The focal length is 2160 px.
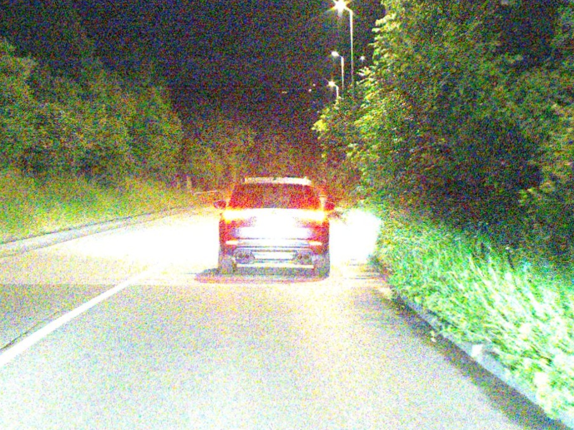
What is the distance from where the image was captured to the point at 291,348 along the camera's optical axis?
1970 centimetres

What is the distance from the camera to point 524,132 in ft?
62.3

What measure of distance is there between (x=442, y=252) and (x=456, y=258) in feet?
4.42

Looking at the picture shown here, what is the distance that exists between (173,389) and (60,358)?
2.79m

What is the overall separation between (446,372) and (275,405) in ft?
10.4

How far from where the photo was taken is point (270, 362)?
59.7ft

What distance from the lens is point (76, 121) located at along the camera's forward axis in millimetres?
64511

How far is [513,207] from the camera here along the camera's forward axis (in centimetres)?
2080

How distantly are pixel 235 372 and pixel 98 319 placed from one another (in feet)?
21.5

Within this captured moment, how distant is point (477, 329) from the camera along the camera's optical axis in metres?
18.9

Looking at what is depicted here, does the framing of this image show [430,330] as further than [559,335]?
Yes

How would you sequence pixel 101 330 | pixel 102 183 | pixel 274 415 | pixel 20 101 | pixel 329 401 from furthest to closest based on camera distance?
pixel 102 183 → pixel 20 101 → pixel 101 330 → pixel 329 401 → pixel 274 415

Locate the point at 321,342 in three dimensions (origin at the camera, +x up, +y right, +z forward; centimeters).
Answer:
(-120, 33, 2059)

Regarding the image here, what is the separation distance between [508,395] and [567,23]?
521 cm

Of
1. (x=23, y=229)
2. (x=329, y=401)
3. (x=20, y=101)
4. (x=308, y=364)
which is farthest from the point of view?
(x=20, y=101)

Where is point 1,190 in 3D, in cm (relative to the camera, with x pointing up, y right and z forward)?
(56, -663, 5014)

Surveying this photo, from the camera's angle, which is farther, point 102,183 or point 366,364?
point 102,183

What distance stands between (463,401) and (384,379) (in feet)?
5.69

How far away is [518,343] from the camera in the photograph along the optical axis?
16.0 meters

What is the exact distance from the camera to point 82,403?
14675mm

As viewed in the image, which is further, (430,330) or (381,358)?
(430,330)

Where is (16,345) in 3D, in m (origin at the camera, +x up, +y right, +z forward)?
(-1.18, -2.46, 19.57)

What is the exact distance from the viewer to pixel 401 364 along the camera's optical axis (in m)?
18.0
